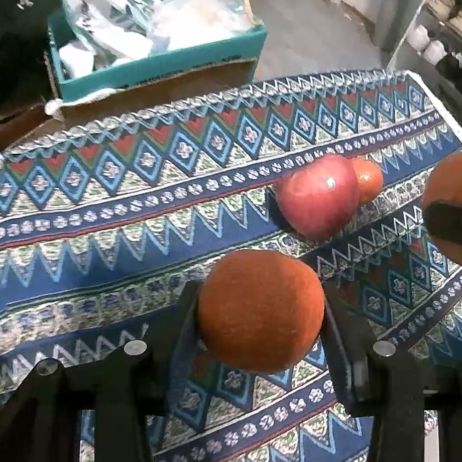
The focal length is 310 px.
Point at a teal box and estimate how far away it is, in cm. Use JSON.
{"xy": [244, 46], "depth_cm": 46.2}
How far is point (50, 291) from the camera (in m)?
0.189
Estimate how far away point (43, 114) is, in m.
0.528
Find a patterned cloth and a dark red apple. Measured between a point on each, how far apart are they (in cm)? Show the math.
Patterned cloth: at (60, 246), depth ≈ 20.9 cm
Dark red apple: at (316, 198), depth ≈ 23.6 cm
Difference in the image plane ≈ 20.8 cm
Depth difference = 23.6 - 20.9 = 2.7 cm
Total distance = sqrt(difference in the image plane^2 + depth difference^2) = sqrt(20.8^2 + 2.7^2) = 21.0 cm
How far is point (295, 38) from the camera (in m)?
1.162
